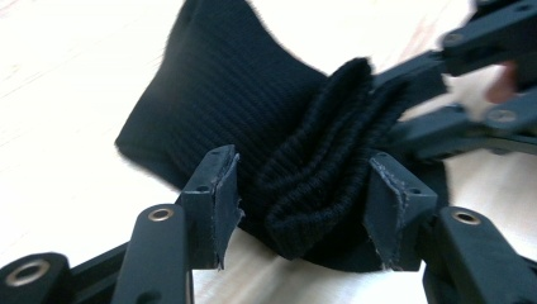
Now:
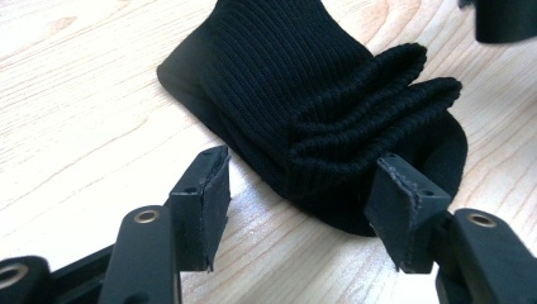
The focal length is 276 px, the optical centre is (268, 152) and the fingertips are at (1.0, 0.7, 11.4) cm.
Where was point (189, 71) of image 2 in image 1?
[150, 138]
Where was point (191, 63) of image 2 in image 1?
[152, 130]
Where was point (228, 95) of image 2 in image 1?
[200, 152]
